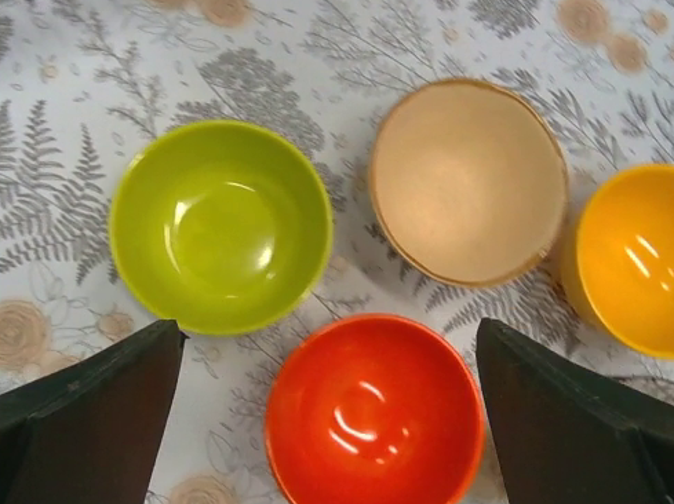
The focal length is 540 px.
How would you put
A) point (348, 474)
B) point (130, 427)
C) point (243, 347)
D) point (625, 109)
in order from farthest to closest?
point (625, 109), point (243, 347), point (348, 474), point (130, 427)

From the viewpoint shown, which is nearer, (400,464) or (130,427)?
(130,427)

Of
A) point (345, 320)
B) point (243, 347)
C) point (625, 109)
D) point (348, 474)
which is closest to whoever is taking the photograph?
point (345, 320)

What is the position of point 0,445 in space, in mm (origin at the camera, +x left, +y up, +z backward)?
(44, -25, -69)

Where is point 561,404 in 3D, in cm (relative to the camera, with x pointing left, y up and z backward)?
(-3.9, -2.7, -9.4)

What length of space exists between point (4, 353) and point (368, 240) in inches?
8.66

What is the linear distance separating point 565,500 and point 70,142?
0.323 m

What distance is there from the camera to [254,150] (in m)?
0.301

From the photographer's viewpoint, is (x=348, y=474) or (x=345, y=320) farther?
(x=348, y=474)

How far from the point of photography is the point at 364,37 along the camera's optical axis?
36.0 cm

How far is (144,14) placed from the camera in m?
0.341

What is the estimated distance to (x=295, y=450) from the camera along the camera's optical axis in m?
0.278

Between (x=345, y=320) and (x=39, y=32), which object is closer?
(x=345, y=320)

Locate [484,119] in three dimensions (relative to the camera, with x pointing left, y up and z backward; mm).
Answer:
(-85, 77, -314)

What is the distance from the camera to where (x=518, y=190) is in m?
0.318

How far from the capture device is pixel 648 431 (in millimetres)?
73

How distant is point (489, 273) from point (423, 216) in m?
0.065

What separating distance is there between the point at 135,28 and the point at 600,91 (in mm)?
314

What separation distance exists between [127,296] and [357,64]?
0.206 metres

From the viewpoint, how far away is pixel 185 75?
33.9cm

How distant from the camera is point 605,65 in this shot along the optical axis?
38.3cm

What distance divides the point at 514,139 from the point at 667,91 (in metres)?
0.162

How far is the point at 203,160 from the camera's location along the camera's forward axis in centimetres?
30.5
